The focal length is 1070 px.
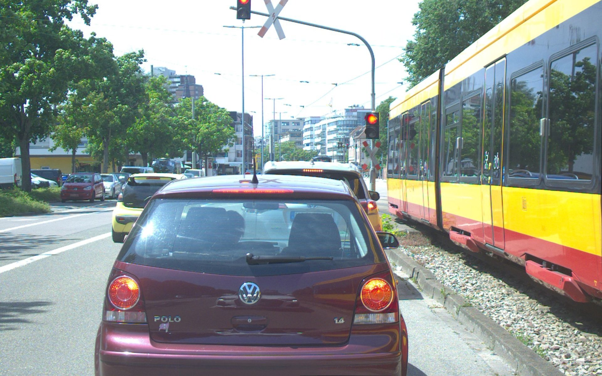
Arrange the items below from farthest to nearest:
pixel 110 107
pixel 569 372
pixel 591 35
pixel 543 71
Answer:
1. pixel 110 107
2. pixel 543 71
3. pixel 591 35
4. pixel 569 372

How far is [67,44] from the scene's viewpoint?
5044cm

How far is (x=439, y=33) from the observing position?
7442cm

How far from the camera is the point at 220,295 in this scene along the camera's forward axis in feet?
16.9

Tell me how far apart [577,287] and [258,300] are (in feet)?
19.6

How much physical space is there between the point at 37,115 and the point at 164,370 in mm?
47516

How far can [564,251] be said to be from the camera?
10.3 meters

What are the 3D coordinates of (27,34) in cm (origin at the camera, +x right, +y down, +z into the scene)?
(-1052, -576, 4166)

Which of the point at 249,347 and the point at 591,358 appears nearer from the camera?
the point at 249,347

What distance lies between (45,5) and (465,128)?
3698cm

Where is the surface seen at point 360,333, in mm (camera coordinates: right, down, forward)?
(301, 728, 5262)

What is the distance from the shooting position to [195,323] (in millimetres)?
5157

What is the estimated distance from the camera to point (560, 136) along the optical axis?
37.4 ft

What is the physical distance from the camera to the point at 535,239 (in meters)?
11.8

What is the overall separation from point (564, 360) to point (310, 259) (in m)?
3.83

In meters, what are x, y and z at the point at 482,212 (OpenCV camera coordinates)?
(2.63, 0.41, 15.37)

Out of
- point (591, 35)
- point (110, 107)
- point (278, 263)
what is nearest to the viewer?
point (278, 263)

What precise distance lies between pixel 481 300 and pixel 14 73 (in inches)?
1521

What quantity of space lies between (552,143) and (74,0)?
43.8 metres

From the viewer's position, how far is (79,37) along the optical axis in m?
48.6

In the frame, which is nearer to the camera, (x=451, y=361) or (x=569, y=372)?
(x=569, y=372)

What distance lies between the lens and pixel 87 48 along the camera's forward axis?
5233 cm

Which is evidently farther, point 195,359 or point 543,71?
point 543,71
